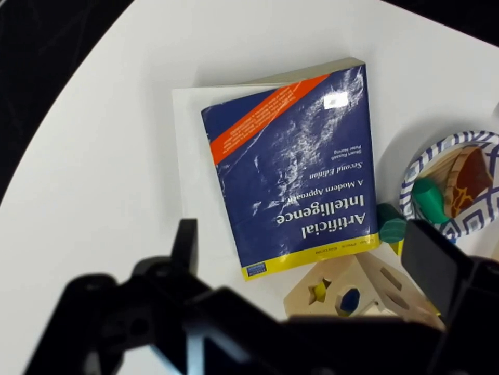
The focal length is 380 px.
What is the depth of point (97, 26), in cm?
127.5
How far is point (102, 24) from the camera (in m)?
1.27
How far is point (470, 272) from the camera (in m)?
0.12
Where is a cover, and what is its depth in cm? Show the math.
Location: (288, 133)
Endpoints: (222, 194), (371, 155)
Apparent size = sqrt((371 - 222)^2 + (194 - 155)^2) = 154 px
Actual size ≈ 18.2 cm
Distance = focal length * actual size / apparent size = 380 * 18.2 / 154 = 44.9 cm
